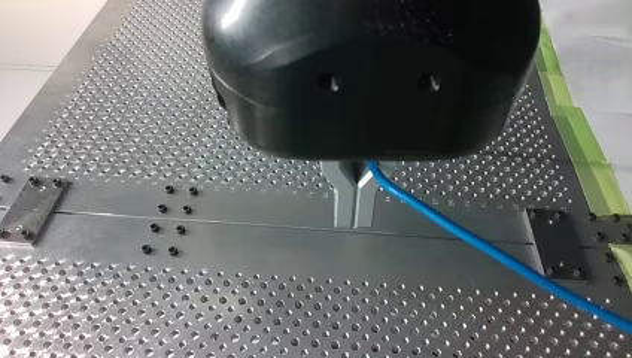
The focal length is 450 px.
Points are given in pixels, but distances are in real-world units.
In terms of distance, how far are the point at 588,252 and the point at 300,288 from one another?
33.6 cm

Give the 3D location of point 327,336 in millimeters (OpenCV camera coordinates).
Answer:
(6, 145, 459)

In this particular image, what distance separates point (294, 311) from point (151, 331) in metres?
0.144

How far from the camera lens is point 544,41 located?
82.8 centimetres

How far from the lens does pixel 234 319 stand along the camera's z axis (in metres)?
0.465

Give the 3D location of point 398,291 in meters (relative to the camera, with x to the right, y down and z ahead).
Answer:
(0.084, 0.106, 0.489)

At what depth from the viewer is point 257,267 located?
1.655 ft

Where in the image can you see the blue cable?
[485,246]

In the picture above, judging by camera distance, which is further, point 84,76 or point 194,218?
point 84,76

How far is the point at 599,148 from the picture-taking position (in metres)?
0.645

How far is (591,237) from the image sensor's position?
542 millimetres

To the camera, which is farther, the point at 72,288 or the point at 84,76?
the point at 84,76

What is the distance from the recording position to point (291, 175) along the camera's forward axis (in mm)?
597

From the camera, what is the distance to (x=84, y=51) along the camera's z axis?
0.770 metres

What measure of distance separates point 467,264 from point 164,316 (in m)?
0.333

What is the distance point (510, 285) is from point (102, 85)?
648 mm

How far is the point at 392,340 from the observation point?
0.455 meters

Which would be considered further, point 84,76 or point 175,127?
point 84,76
